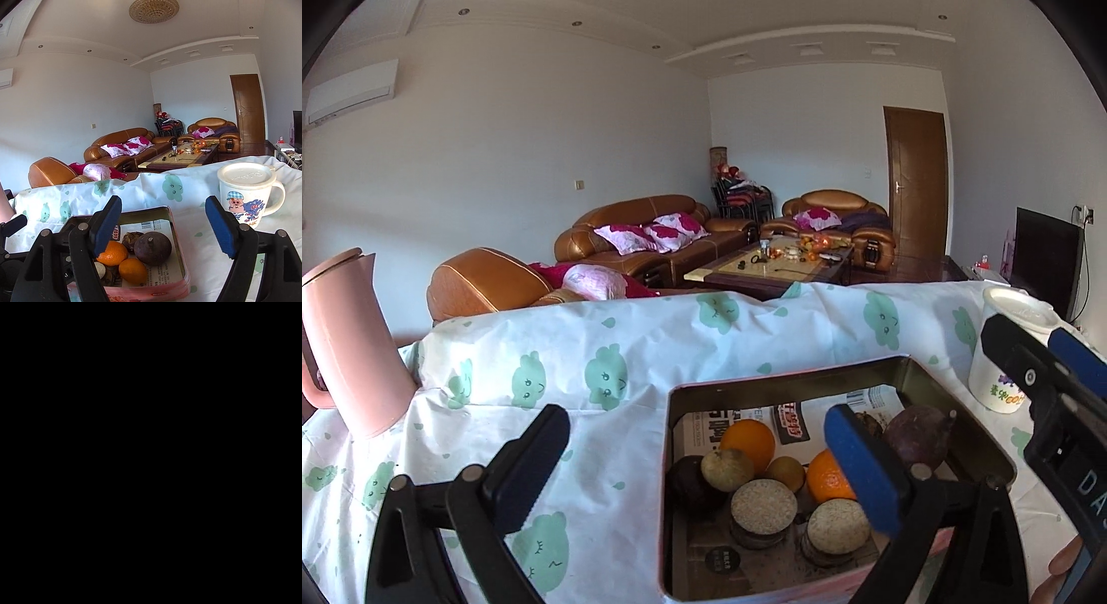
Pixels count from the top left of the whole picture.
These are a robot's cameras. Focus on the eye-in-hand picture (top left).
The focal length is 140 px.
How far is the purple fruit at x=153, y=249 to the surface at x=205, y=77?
The straight-line distance between the purple fruit at x=153, y=249 and the surface at x=205, y=77 is 456.4 cm.
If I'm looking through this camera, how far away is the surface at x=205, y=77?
From the viewpoint of this photo, the surface at x=205, y=77 is 369.4 cm away.
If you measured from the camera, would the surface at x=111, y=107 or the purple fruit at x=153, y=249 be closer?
Between the surface at x=111, y=107 and the purple fruit at x=153, y=249, the one closer to the camera is the purple fruit at x=153, y=249.
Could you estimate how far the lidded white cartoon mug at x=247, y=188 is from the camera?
The lidded white cartoon mug at x=247, y=188 appears at a camera distance of 14.5 cm.
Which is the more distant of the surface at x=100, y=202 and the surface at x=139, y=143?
Comparing how far the surface at x=100, y=202 and the surface at x=139, y=143 are from the camera, the farther is the surface at x=139, y=143.
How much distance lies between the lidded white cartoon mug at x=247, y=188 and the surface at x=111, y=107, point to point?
The estimated distance from the surface at x=111, y=107 to the lidded white cartoon mug at x=247, y=188 is 346.3 cm.
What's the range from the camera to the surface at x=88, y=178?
From where the picture was taken, the surface at x=88, y=178 is about 118.8 cm away.
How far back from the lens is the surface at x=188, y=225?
The range from the camera to the surface at x=188, y=225 is 22.6 cm.
